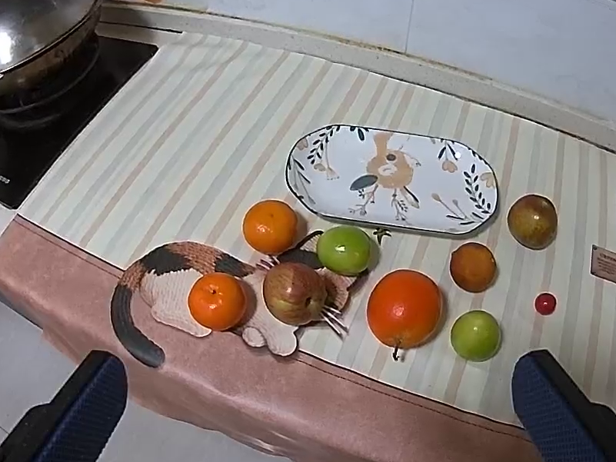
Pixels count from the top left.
**Question:** Which is longer when measured in real life, the green apple @ x=476, y=334 or the large orange @ x=404, y=307?
**Answer:** large orange

**Question:** In the picture, would the empty oval patterned plate @ x=393, y=177 be moved right or left to get to the red apple @ x=293, y=292?
**Answer:** left

**Question:** How should the red apple @ x=293, y=292 be displaced, using the camera's left/right, up/down and forward/back directions, so that it sits where the large orange @ x=404, y=307 is? In centimeters, please.
**Answer:** 11.0 right, 1.4 down and 1.4 back

**Question:** With fingers that open to 3.4 cm, is the red apple @ x=293, y=292 narrow enough for the gripper to close around it? Return a boolean.
**Answer:** False

**Question:** in this photo, which way does the red apple @ x=293, y=292 have to slide to end up at the green apple @ x=476, y=334: right or left?
**Answer:** right

**Question:** Relative to the empty oval patterned plate @ x=393, y=177, is the large orange @ x=404, y=307 up or down in the image?
**Answer:** down

**Question:** Which vertical direction in the frame gets the green apple @ x=476, y=334 over to the empty oval patterned plate @ x=393, y=177?
**Answer:** up

